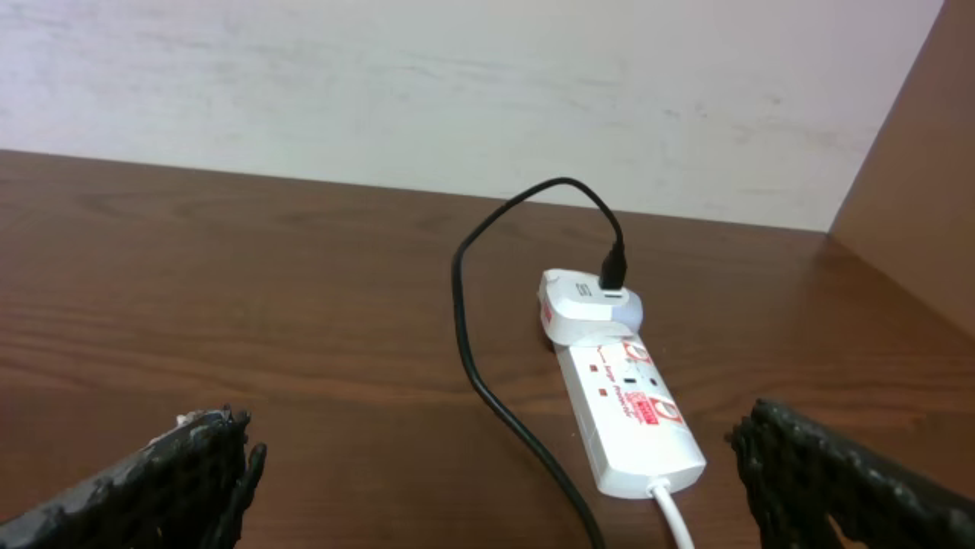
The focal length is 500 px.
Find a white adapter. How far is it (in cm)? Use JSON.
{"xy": [645, 455], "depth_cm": 27.1}
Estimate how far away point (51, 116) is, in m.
0.546
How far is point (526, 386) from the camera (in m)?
0.337
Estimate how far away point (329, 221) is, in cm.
50.6
